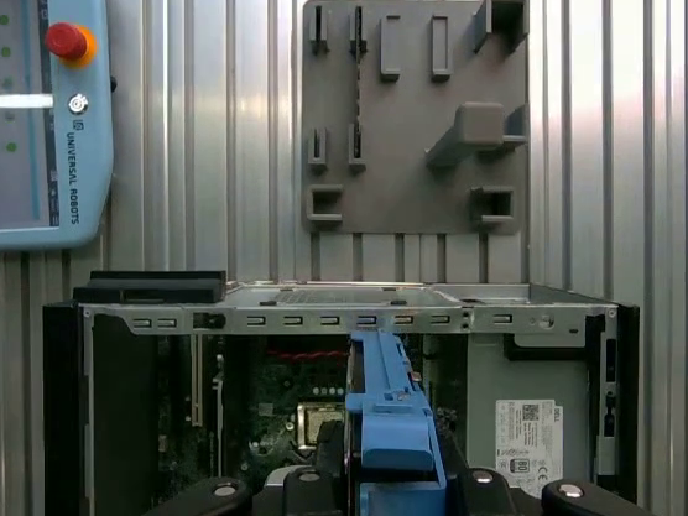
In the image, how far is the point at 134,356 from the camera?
0.394m

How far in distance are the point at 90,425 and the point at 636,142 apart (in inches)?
19.88

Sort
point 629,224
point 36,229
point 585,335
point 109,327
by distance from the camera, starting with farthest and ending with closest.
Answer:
point 629,224 > point 36,229 > point 109,327 > point 585,335

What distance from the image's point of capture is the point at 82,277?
1.525ft

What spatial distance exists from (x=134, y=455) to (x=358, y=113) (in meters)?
0.342

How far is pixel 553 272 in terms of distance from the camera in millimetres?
458

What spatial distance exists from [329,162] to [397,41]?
128mm

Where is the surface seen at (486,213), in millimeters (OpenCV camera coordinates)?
(129, -40, 439)

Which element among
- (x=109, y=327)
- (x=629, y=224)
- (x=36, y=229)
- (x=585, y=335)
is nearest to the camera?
(x=585, y=335)

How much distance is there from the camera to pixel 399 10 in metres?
0.446

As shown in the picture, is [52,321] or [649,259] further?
[649,259]

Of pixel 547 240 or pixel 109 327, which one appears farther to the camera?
pixel 547 240

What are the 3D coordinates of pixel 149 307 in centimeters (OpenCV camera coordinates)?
(-11.7, 3.0, 29.6)

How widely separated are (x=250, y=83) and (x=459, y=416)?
34.1cm

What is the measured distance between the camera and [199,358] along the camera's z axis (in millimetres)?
444

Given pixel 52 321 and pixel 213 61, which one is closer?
pixel 52 321

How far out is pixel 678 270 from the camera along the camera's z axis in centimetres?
45.6

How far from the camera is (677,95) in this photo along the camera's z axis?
0.452 meters

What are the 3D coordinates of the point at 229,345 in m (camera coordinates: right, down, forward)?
(-0.093, 0.072, 0.405)

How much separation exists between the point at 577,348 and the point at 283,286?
0.231m

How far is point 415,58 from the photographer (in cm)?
44.6

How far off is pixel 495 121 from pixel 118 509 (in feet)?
1.223

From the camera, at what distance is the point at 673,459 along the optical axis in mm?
460
